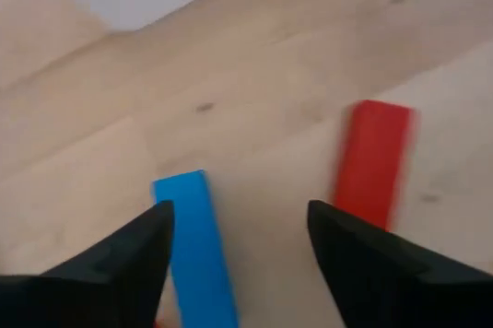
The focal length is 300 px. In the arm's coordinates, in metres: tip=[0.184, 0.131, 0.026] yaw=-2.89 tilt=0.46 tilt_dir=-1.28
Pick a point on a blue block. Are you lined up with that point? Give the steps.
Blue block: pixel (199, 266)
Spot straight below the gripper: (233, 212)
Offset right in the image ≈ -0.016 m
Offset up in the image ≈ -0.023 m
Image right, in the arm's axes = (cos(yaw), sin(yaw)) = (cos(-2.89), sin(-2.89)) = (-0.969, -0.249)
Image up, in the arm's axes = (-sin(yaw), cos(yaw)) = (0.249, -0.969)
Move = offset right × image right + offset up × image up = -0.016 × (-0.969, -0.249) + (-0.023) × (0.249, -0.969) = (0.010, 0.026) m
New position = tip + move = (0.184, 0.131) + (0.010, 0.026) = (0.194, 0.157) m
Distance to move = √(0.010² + 0.026²) = 0.028 m
Lined up (within 0.02 m)? 0.028 ≥ 0.02, so no
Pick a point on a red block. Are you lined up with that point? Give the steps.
Red block: pixel (381, 121)
Spot straight below the gripper: (233, 212)
Offset right in the image ≈ 0.065 m
Offset up in the image ≈ 0.040 m
Image right, in the arm's axes = (cos(yaw), sin(yaw)) = (cos(-2.89), sin(-2.89)) = (-0.969, -0.249)
Image up, in the arm's axes = (-sin(yaw), cos(yaw)) = (0.249, -0.969)
Move = offset right × image right + offset up × image up = 0.065 × (-0.969, -0.249) + 0.040 × (0.249, -0.969) = (-0.053, -0.055) m
New position = tip + move = (0.184, 0.131) + (-0.053, -0.055) = (0.131, 0.076) m
Distance to move = √((-0.053)² + (-0.055)²) = 0.076 m
Lined up (within 0.02 m)? 0.076 ≥ 0.02, so no
